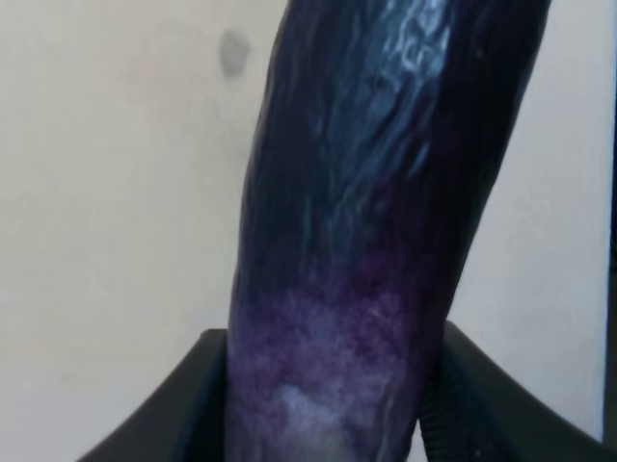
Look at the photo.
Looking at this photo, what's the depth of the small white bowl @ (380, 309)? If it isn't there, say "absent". absent
Tell me the distance from the viewpoint to the spot at pixel (281, 427). I'd estimate 89 millimetres.
Which one is closer up, the spot at pixel (164, 375) or the eggplant @ (375, 241)? If it isn't there, say "absent". That's the eggplant @ (375, 241).
